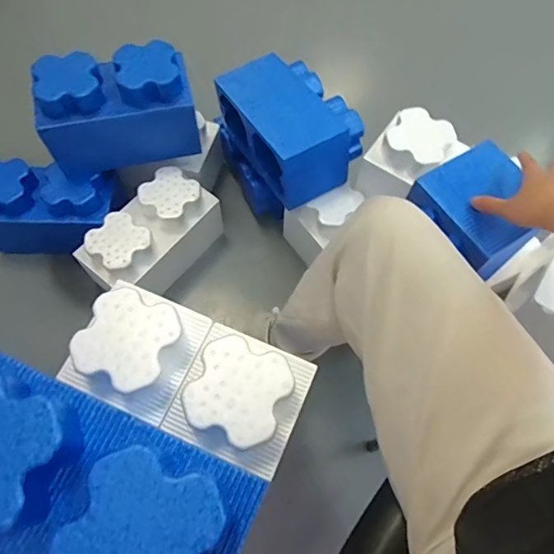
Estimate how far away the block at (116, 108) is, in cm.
97.2
